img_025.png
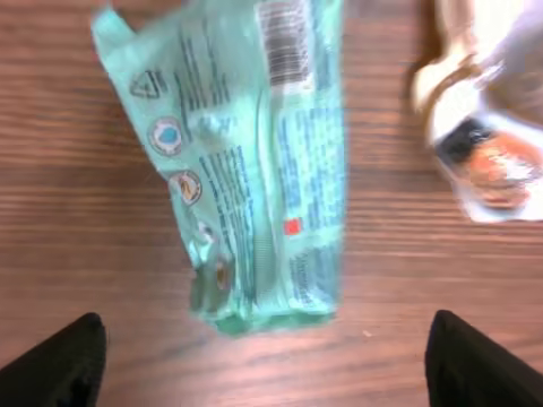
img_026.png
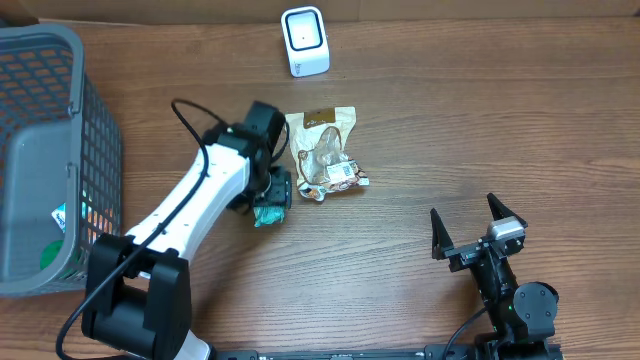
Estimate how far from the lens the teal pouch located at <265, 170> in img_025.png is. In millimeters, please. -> 126 mm
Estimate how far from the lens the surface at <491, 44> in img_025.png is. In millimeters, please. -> 123 mm
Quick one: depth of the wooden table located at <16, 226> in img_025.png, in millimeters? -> 155 mm
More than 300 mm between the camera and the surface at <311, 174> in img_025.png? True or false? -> false
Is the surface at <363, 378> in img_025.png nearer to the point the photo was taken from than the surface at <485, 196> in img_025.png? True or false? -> false
